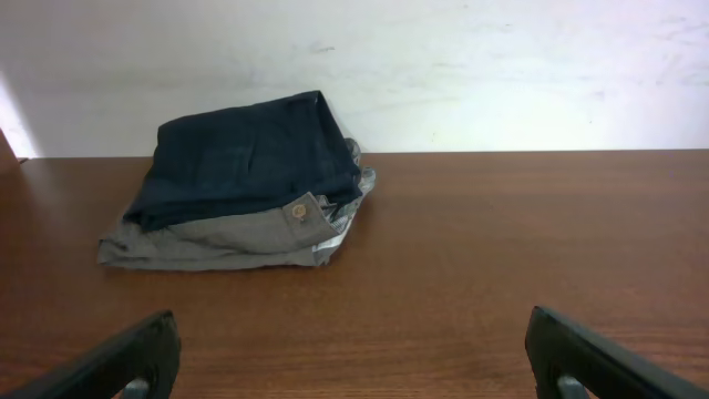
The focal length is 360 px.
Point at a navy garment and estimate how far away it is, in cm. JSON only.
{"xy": [242, 156], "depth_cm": 44.4}
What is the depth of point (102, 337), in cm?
29.5
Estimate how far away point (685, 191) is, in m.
0.501
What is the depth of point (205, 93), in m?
0.567
